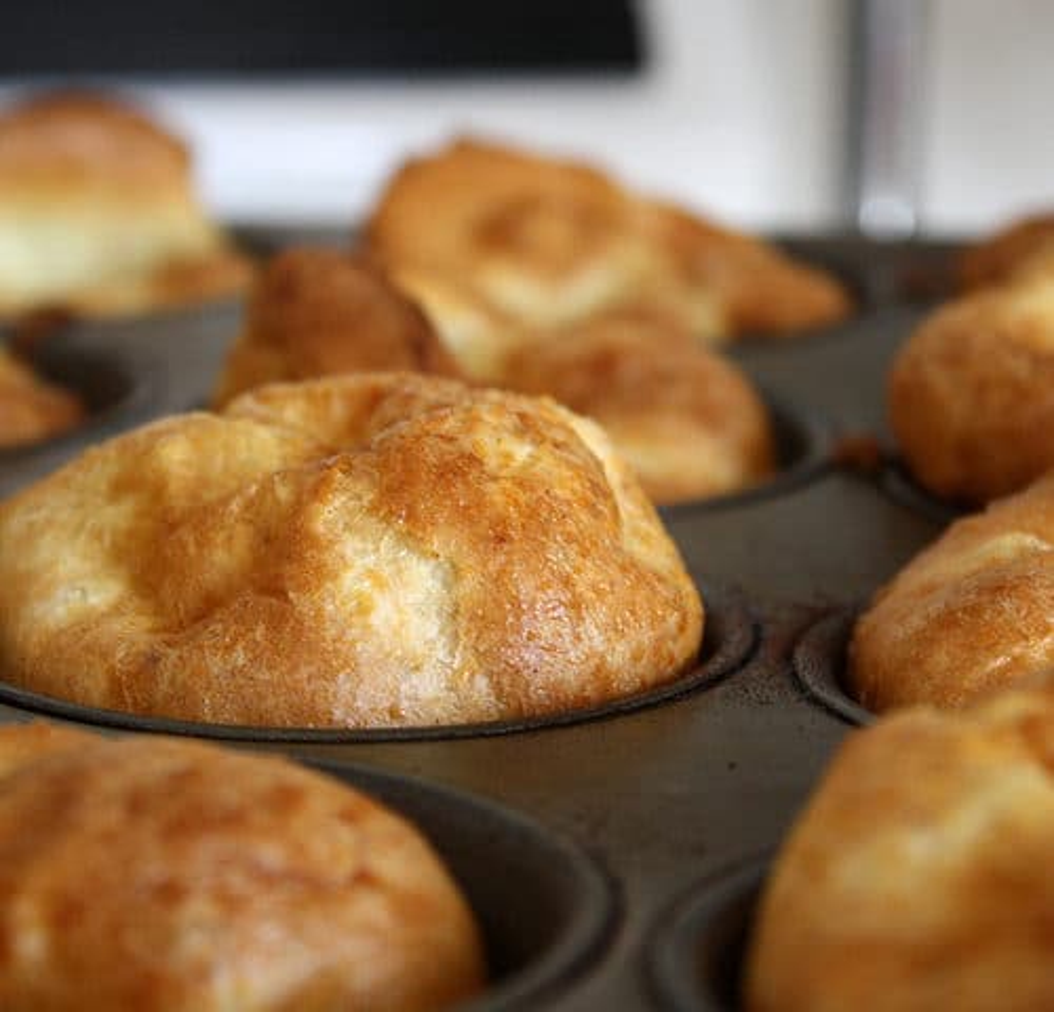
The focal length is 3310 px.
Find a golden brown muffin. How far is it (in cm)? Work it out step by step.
Position in the image: (582, 247)
Edge pixels: (380, 201), (848, 310)
Size in pixels = sqrt((848 - 380)**2 + (310 - 201)**2) = 481 px
Actual size ~ 8.3 cm
Distance from the camera = focal length * actual size / size in pixels = 3310 * 8.3 / 481 = 57.1 cm
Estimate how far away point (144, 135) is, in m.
0.627
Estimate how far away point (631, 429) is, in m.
0.465
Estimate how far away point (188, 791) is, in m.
0.319
